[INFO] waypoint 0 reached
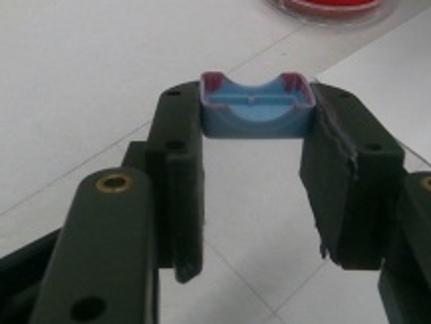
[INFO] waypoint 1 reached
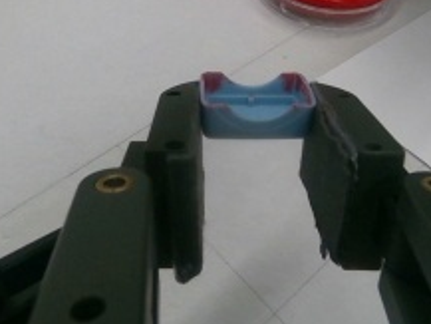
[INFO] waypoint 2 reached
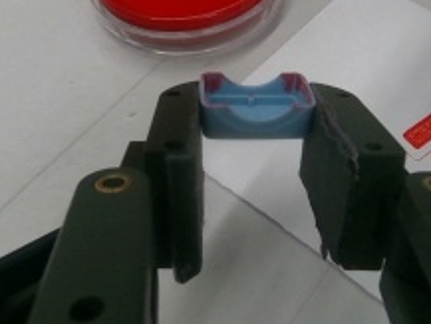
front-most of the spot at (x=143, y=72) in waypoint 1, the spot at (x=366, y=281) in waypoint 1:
the spot at (x=366, y=281) in waypoint 1
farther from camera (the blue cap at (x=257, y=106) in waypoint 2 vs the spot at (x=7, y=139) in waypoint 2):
the spot at (x=7, y=139) in waypoint 2
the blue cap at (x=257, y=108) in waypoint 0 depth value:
10.8cm
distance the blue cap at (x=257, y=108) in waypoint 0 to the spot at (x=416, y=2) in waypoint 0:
18.1cm
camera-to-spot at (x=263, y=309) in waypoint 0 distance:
14.0cm
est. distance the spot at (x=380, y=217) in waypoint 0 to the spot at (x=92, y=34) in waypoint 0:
17.5cm
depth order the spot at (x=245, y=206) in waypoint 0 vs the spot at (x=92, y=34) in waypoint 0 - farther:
the spot at (x=92, y=34) in waypoint 0
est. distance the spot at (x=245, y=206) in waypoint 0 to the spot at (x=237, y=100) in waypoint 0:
6.2cm
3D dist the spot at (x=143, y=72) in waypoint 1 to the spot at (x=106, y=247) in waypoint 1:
15.0cm
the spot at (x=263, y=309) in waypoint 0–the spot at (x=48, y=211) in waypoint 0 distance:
8.4cm
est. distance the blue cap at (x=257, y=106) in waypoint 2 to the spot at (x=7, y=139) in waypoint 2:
10.2cm
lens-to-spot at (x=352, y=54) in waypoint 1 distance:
21.4cm
